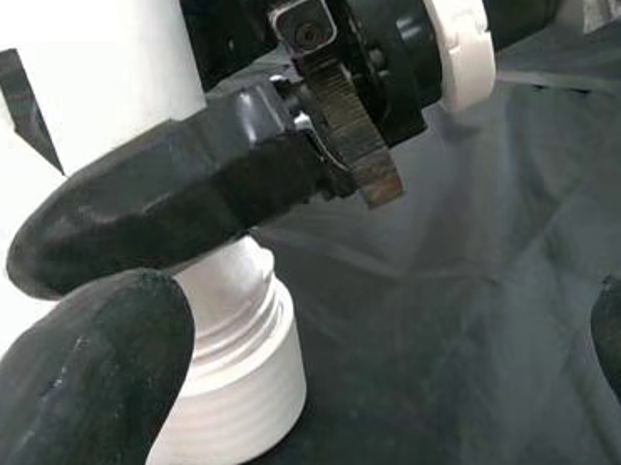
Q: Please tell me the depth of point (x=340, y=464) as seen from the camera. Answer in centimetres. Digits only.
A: 25.2
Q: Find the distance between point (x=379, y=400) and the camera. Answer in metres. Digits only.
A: 0.273
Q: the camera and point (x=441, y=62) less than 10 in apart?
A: yes
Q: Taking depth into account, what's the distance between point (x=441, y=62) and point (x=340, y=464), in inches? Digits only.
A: 6.7
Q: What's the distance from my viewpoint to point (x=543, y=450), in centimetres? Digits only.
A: 23.9
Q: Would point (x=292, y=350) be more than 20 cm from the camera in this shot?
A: yes
